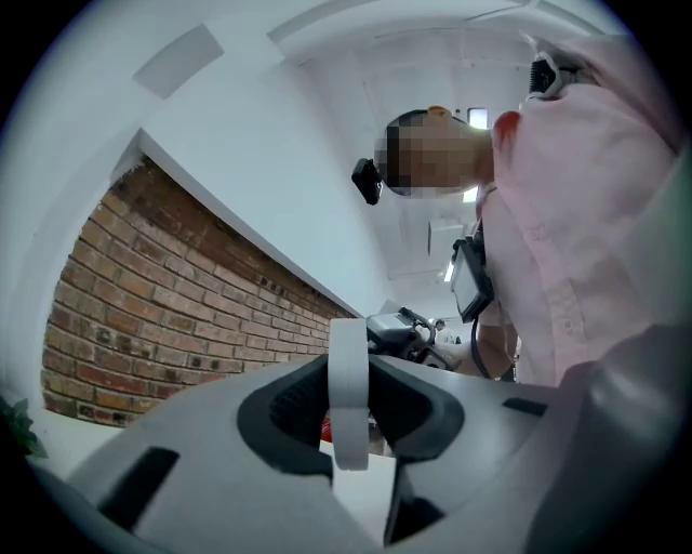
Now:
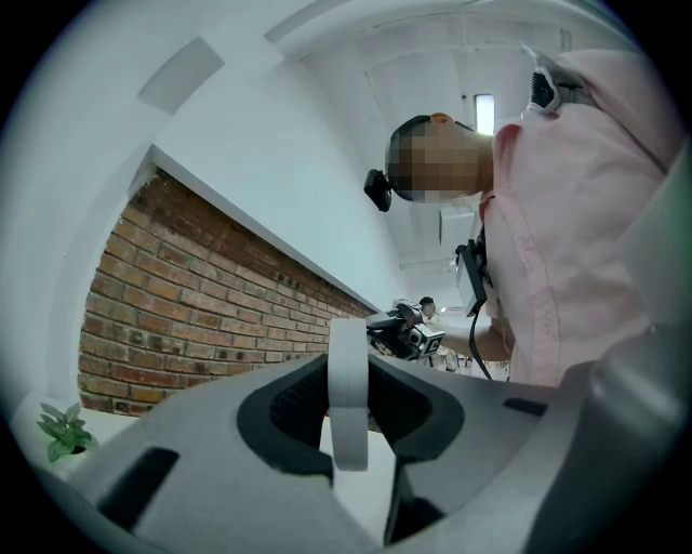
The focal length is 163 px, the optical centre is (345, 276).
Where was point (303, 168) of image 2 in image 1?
[293, 170]
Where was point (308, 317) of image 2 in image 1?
[292, 325]
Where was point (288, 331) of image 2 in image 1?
[269, 340]
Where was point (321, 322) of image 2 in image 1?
[306, 332]
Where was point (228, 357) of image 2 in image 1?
[202, 365]
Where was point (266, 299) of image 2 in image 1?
[246, 304]
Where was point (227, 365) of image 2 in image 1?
[201, 374]
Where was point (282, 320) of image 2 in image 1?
[263, 328]
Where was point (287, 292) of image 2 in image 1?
[269, 298]
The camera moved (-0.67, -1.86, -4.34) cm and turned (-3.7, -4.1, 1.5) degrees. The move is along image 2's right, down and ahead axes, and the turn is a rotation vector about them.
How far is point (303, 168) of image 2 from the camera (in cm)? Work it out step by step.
Same point in image 1: (293, 170)
Lens distortion: too large to triangulate
Depth ≈ 81.8 cm
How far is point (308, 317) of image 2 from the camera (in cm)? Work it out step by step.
Same point in image 1: (292, 325)
Lens distortion: small
Without the rotation = (292, 325) rotated by (3.7, 4.1, -1.5) degrees = (307, 314)
Disparity in y = 314 − 317 = -3 px, too small to triangulate
Depth ≈ 100.7 cm
